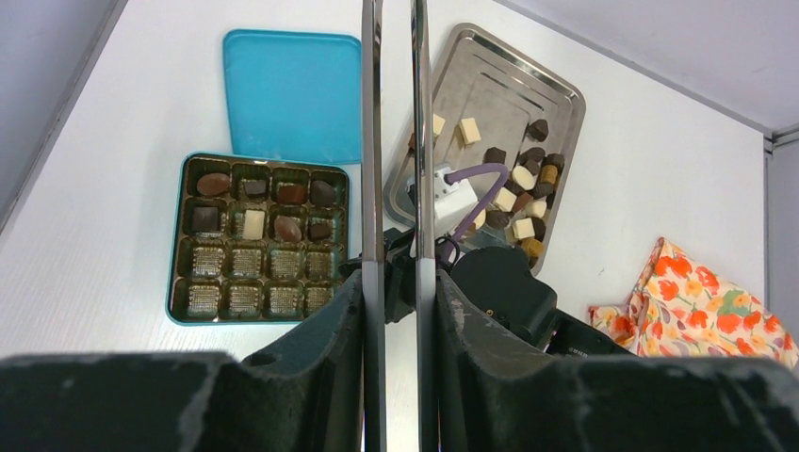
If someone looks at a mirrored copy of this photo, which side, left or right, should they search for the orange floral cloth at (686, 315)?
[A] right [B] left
[B] left
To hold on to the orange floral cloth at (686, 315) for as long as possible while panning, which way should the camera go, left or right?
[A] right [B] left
[A] right
